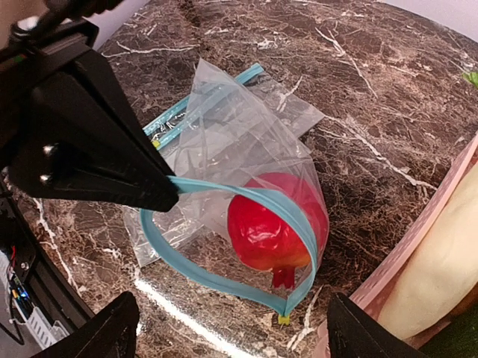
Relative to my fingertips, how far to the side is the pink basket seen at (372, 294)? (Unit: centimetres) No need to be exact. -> Something like 9 cm to the right.
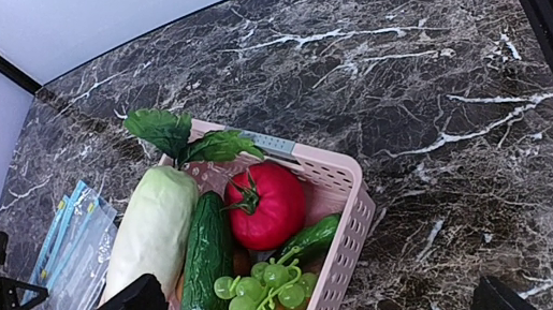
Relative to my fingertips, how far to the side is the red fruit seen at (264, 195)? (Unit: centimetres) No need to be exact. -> Something like 5 cm to the left.
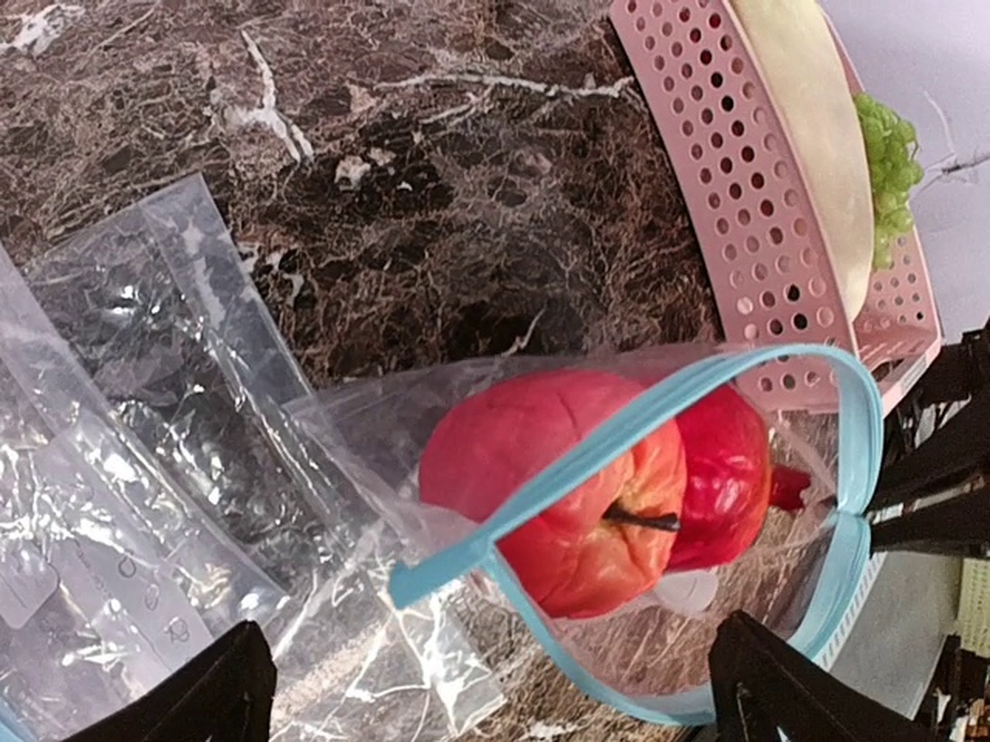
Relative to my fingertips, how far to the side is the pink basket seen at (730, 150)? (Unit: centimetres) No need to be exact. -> Something like 13 cm to the right.
